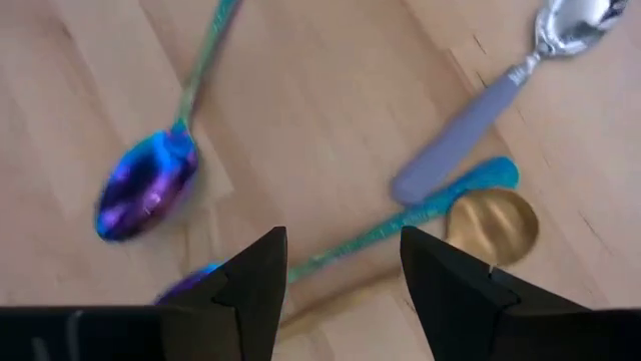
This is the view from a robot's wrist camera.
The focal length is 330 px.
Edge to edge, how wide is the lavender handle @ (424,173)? 17 millimeters
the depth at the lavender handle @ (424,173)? 169 millimeters
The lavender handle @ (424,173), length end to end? 88 millimeters
